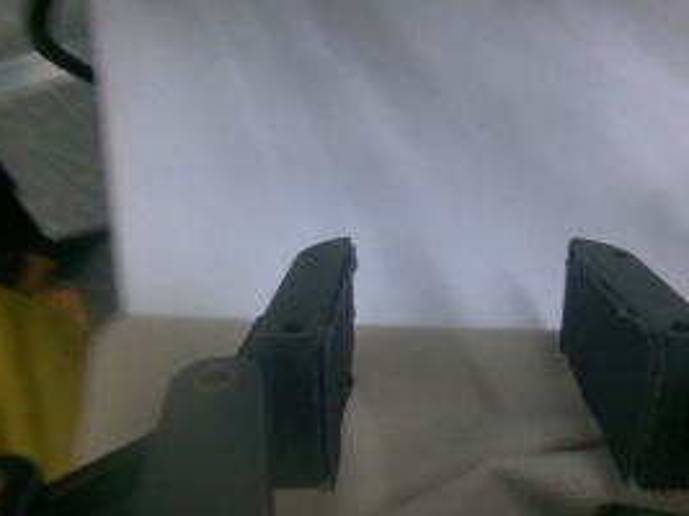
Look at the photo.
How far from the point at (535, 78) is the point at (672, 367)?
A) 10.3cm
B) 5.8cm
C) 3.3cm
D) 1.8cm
A) 10.3cm
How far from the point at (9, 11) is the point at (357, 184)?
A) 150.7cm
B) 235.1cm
A) 150.7cm
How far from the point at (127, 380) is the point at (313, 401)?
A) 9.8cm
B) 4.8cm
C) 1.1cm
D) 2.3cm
B) 4.8cm
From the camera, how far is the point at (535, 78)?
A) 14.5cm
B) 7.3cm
A) 14.5cm
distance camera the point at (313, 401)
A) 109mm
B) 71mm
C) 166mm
B) 71mm
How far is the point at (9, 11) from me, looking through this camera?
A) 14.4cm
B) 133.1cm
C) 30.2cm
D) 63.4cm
B) 133.1cm
